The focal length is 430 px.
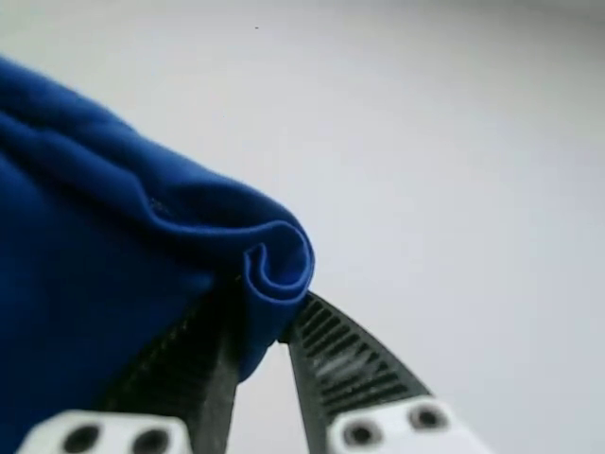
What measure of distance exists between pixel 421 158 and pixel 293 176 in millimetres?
134

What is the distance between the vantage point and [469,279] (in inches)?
14.51

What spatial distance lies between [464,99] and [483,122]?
40 millimetres

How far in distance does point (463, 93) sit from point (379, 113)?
0.111 meters

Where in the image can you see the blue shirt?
[114, 246]

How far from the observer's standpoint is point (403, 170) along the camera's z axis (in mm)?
436

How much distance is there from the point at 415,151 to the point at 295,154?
0.126m

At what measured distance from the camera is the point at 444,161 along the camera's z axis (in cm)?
44.4

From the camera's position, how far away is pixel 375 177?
43.3cm

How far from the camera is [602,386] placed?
0.316m

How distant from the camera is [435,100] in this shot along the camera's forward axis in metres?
0.502

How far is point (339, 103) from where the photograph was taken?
19.68 inches

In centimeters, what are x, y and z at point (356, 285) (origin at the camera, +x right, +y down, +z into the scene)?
(5.1, 5.3, 36.7)

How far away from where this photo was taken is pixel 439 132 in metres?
0.469

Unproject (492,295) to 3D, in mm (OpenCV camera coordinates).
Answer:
(163, 61, 362)
